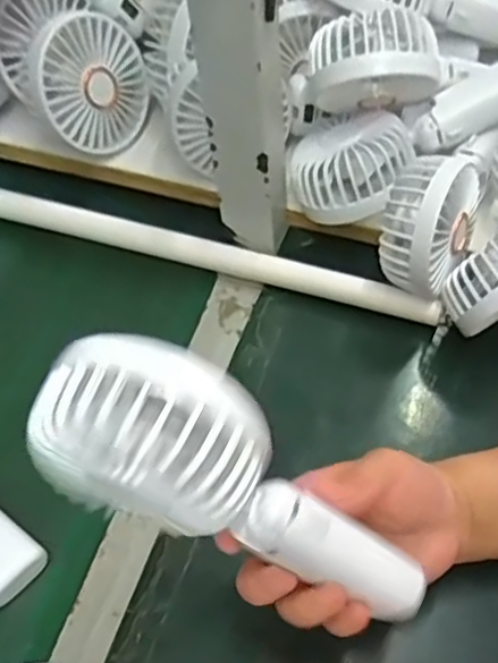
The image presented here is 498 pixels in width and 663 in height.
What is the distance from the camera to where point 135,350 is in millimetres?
248

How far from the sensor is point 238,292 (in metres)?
0.524

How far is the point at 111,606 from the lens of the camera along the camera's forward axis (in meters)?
0.393

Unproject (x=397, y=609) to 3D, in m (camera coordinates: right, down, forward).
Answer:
(0.069, 0.130, 0.291)

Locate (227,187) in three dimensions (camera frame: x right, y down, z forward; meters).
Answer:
(-0.011, -0.091, 0.495)

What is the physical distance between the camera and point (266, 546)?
11.13 inches

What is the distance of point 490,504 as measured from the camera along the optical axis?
33.9 centimetres

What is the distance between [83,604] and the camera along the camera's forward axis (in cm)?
39.6

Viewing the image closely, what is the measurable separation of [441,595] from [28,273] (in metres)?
0.384

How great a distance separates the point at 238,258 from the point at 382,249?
113 mm

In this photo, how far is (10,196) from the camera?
0.561m

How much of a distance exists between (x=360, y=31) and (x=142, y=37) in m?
0.170

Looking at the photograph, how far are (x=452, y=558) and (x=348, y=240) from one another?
0.275 m

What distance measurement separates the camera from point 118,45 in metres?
0.553

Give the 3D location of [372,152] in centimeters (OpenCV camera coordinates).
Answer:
(8.5, -11.4, 47.7)

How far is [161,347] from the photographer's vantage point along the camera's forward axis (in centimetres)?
25.0
